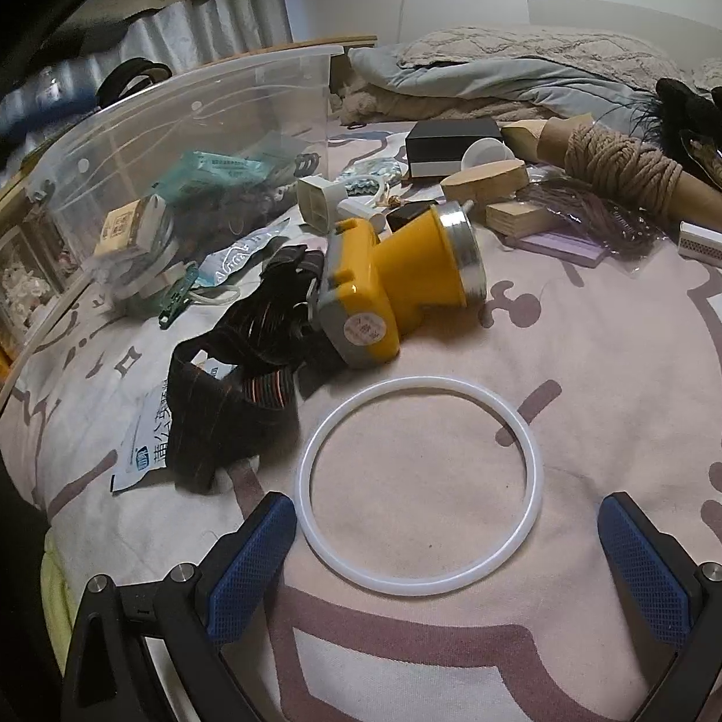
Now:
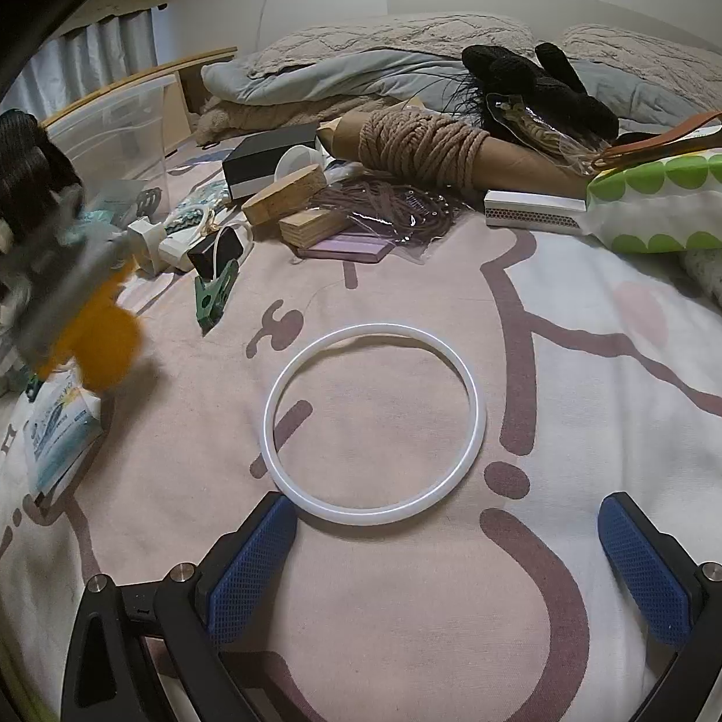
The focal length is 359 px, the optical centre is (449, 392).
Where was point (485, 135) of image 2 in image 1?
[681, 169]
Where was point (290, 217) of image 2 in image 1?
[498, 204]
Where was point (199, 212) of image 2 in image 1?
[372, 182]
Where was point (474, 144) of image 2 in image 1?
[674, 176]
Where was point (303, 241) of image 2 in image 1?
[516, 231]
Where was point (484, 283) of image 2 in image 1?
[694, 307]
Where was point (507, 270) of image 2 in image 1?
[709, 300]
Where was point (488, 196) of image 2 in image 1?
[683, 227]
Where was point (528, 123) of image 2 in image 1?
[717, 166]
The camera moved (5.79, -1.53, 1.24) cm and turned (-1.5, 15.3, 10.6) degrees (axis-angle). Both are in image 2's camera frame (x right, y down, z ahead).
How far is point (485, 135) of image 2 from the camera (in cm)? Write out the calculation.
Same point in image 1: (681, 169)
Lens distortion: too large to triangulate
Depth ≈ 19.6 cm
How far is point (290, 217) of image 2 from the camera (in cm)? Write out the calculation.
Same point in image 1: (498, 204)
Lens distortion: too large to triangulate
Depth ≈ 20.2 cm
